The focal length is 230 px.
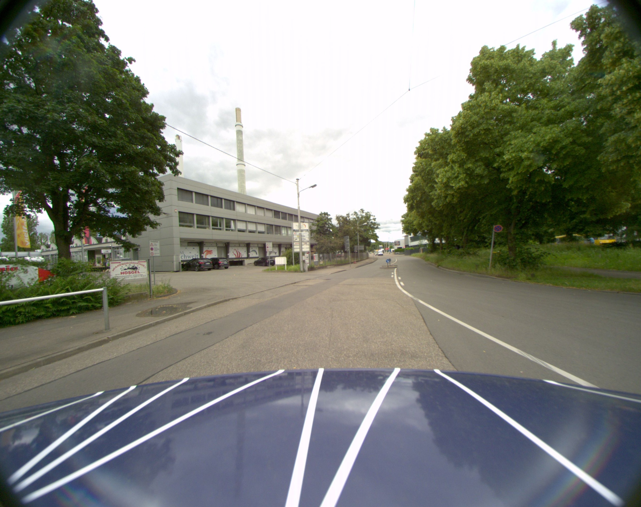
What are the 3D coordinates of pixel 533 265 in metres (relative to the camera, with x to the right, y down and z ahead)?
(12.38, 0.56, 13.15)

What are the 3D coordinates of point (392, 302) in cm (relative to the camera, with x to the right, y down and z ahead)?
(234, 151, 742)

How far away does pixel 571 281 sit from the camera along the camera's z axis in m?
10.3

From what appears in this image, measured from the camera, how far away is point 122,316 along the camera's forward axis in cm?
707

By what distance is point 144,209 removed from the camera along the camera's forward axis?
8.99 meters

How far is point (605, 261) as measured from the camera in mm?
15944

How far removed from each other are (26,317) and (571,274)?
21.6 metres

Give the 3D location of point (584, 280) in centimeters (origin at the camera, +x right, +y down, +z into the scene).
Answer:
(1269, 116, 1085)

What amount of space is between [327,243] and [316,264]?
27.0 ft

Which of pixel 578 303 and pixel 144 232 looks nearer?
pixel 578 303

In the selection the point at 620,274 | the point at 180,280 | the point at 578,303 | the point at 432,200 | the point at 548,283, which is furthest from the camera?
the point at 432,200

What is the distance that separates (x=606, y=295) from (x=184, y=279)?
83.6ft

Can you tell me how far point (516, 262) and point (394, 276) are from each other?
23.3 ft

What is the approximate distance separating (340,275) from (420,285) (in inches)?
382

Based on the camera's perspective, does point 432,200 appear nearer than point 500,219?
No

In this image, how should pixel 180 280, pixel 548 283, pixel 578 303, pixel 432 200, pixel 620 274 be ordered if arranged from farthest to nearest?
pixel 432 200 > pixel 180 280 > pixel 620 274 > pixel 548 283 > pixel 578 303

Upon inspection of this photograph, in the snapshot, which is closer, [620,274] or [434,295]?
[434,295]

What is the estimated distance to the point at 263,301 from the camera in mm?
8934

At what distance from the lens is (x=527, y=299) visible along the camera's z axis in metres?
7.37

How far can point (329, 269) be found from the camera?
28.6 m

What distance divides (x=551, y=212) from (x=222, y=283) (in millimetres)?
21634

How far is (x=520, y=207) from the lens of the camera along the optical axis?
1287 centimetres

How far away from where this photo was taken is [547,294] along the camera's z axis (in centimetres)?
817
